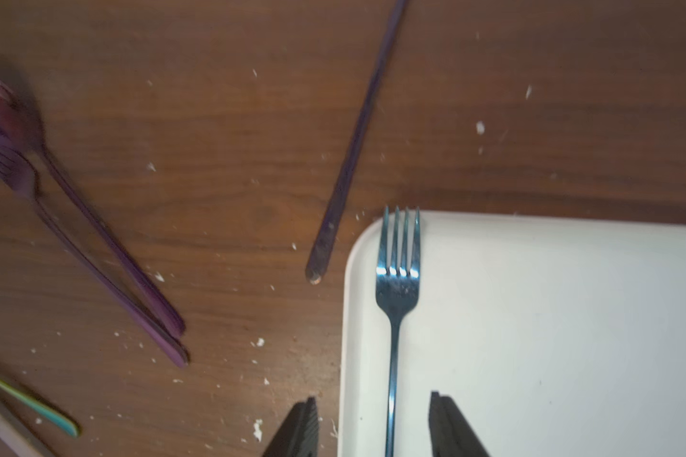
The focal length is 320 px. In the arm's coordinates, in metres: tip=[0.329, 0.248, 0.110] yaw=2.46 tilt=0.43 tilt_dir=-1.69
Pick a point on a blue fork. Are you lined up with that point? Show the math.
Blue fork: pixel (396, 293)
Spot straight below the gripper: (393, 318)
Error right in the image ≈ 0.001 m
Error up in the image ≈ 0.014 m
Image right, in the arm's axes = (cos(yaw), sin(yaw)) = (cos(2.46), sin(2.46)) = (-0.777, 0.630)
Image up, in the arm's axes = (-sin(yaw), cos(yaw)) = (-0.630, -0.777)
Move = error right × image right + error up × image up = 0.001 × (-0.777, 0.630) + 0.014 × (-0.630, -0.777) = (-0.010, -0.010) m
New position = tip + move = (0.329, 0.248) + (-0.010, -0.010) = (0.319, 0.238) m
Distance to move = √((-0.010)² + (-0.010)²) = 0.014 m
Lined up (within 0.02 m)? 0.014 < 0.02, so yes
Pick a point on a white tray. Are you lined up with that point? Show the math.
White tray: pixel (585, 344)
Spot straight below the gripper: (393, 318)
Error right in the image ≈ 0.095 m
Error up in the image ≈ -0.006 m
Image right, in the arm's axes = (cos(yaw), sin(yaw)) = (cos(2.46), sin(2.46)) = (-0.777, 0.630)
Image up, in the arm's axes = (-sin(yaw), cos(yaw)) = (-0.630, -0.777)
Move = error right × image right + error up × image up = 0.095 × (-0.777, 0.630) + (-0.006) × (-0.630, -0.777) = (-0.070, 0.065) m
New position = tip + move = (0.329, 0.248) + (-0.070, 0.065) = (0.259, 0.313) m
Distance to move = √((-0.070)² + 0.065²) = 0.096 m
Lined up (within 0.02 m)? 0.096 ≥ 0.02, so no
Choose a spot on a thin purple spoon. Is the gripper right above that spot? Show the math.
Thin purple spoon: pixel (365, 116)
Spot straight below the gripper: (393, 318)
Error right in the image ≈ -0.019 m
Error up in the image ≈ 0.102 m
Image right, in the arm's axes = (cos(yaw), sin(yaw)) = (cos(2.46), sin(2.46)) = (-0.777, 0.630)
Image up, in the arm's axes = (-sin(yaw), cos(yaw)) = (-0.630, -0.777)
Move = error right × image right + error up × image up = -0.019 × (-0.777, 0.630) + 0.102 × (-0.630, -0.777) = (-0.049, -0.091) m
New position = tip + move = (0.329, 0.248) + (-0.049, -0.091) = (0.280, 0.157) m
Distance to move = √((-0.049)² + (-0.091)²) = 0.103 m
Lined up (within 0.02 m)? 0.103 ≥ 0.02, so no
